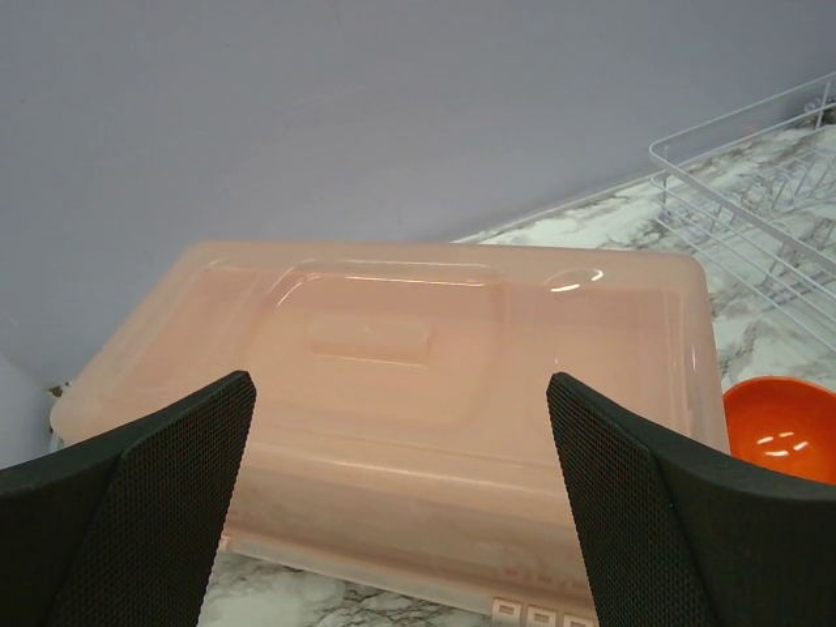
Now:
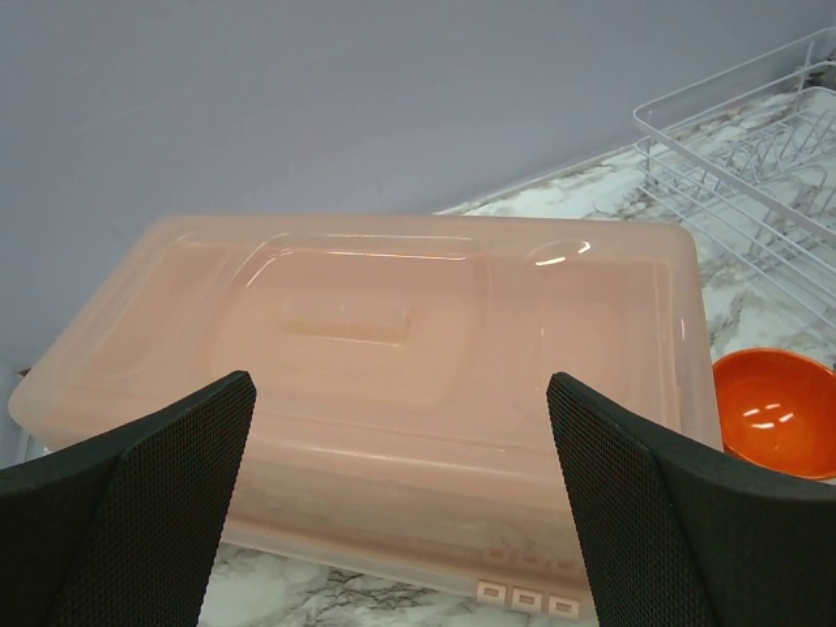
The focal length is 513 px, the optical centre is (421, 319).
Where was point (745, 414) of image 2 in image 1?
[758, 442]
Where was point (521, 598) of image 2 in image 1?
[536, 617]
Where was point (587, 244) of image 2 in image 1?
[600, 273]
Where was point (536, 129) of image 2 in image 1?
[551, 162]
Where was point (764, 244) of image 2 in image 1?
[777, 276]
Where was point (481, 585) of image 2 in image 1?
[496, 603]
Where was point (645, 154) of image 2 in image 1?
[662, 187]
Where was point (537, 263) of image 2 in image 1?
[552, 289]
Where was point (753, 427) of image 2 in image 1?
[766, 455]
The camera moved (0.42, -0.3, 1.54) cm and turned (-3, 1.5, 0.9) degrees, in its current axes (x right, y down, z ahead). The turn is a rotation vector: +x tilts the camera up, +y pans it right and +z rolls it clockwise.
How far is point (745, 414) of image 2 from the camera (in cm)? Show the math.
Same point in image 1: (758, 442)
Lens distortion: small
Without the rotation = (758, 442) rotated by (3, -1.5, -0.9) degrees = (737, 407)
Shift in x = 737 - 745 = -8 px, too small to triangulate
Estimated depth: about 41.1 cm
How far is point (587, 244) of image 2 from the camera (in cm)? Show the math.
Same point in image 1: (600, 273)
Lens distortion: small
Without the rotation = (600, 273) rotated by (3, -1.5, -0.9) degrees = (585, 244)
Shift in x = 585 - 587 = -2 px, too small to triangulate
Estimated depth: about 30.8 cm
